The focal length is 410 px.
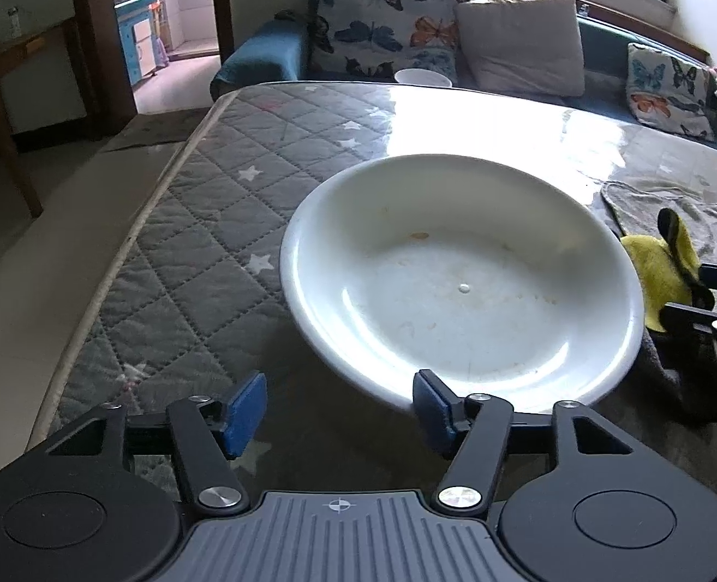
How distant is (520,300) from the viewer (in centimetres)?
25.5

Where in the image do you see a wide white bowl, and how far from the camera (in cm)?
(461, 283), 26.5 cm

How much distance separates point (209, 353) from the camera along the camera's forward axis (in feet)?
0.743

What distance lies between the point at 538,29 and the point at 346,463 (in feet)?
5.800

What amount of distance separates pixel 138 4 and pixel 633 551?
3333 millimetres

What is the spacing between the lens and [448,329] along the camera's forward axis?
0.239 metres

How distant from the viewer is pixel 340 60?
4.629 feet

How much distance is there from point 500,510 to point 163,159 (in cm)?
195.2

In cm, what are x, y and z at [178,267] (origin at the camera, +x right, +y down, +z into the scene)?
(-13.0, -1.7, 27.4)

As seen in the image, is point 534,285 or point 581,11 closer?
point 534,285

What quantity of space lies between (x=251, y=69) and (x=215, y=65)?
83.50 inches

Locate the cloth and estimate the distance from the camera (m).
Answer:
[660,262], 0.242 m

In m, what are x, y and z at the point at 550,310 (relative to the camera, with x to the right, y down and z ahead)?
(0.127, 0.013, 0.249)

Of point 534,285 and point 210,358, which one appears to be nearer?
point 210,358

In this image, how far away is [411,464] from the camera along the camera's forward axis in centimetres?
18.8

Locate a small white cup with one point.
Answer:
(424, 78)

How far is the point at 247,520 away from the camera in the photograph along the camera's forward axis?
0.055 metres

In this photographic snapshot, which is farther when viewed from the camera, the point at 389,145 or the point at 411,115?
the point at 411,115

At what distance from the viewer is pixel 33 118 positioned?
5.556 feet

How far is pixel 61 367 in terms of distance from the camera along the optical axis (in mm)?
209
